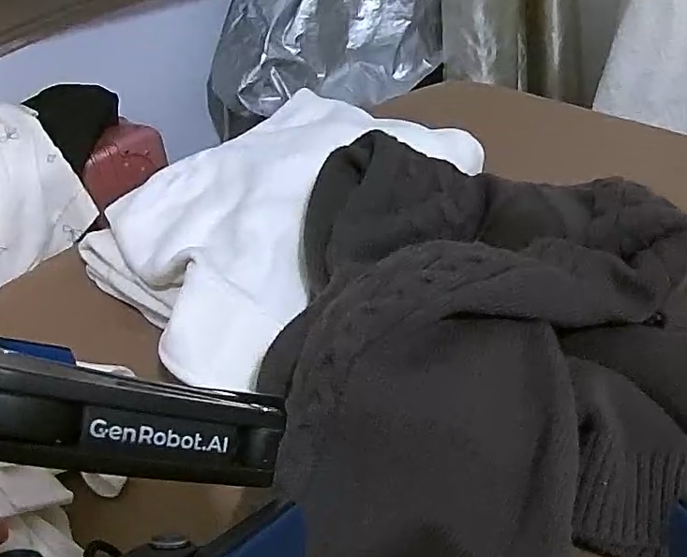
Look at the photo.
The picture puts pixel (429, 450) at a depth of 312 mm.
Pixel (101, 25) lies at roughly 1009 mm from the camera.
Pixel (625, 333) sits 396 mm from the camera.
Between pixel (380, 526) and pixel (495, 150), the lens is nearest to pixel (380, 526).
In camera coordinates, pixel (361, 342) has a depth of 338 mm.
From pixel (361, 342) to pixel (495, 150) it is 478 mm.
